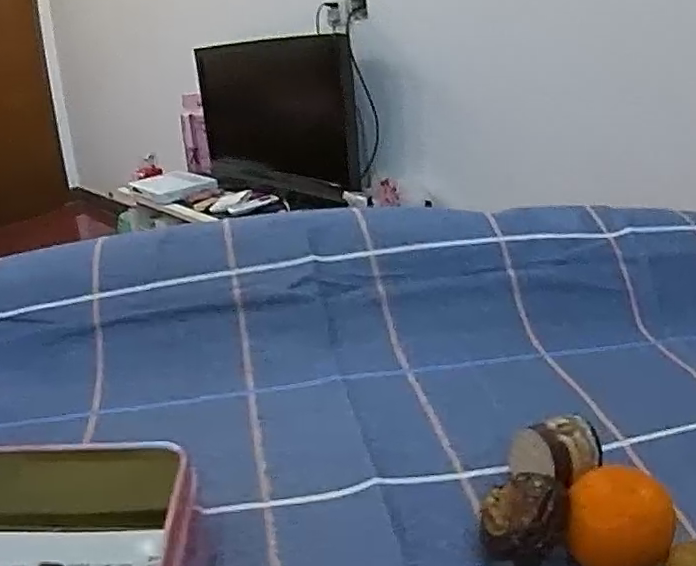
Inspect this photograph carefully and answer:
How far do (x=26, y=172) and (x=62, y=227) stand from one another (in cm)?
69.8

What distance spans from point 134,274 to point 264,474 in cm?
17.7

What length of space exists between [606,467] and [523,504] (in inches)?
1.57

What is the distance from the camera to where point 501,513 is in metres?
0.210

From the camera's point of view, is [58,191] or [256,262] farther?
[58,191]

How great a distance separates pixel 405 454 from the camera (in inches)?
10.88

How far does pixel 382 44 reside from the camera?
5.269 feet

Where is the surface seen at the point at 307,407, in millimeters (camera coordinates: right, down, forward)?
(-21, 65, 313)

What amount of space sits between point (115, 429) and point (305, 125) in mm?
1527

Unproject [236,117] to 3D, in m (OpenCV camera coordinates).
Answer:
(-0.355, -0.562, 1.974)

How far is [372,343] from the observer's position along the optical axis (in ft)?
1.198

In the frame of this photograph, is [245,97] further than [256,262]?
Yes

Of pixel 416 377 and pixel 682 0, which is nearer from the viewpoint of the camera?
pixel 416 377

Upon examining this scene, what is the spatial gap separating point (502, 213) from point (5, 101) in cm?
419.6

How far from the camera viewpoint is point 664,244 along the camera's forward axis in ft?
1.373

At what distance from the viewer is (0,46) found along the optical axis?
11.471 ft

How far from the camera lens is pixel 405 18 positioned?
1.515 meters

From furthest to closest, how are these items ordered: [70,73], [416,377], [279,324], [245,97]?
[70,73] > [245,97] > [279,324] > [416,377]

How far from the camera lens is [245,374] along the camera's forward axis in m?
0.342

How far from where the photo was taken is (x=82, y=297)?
0.366 metres

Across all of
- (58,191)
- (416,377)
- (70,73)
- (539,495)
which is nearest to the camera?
(539,495)

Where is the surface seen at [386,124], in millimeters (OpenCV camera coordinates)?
(114, -449, 1685)

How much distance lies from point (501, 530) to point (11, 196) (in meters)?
4.378
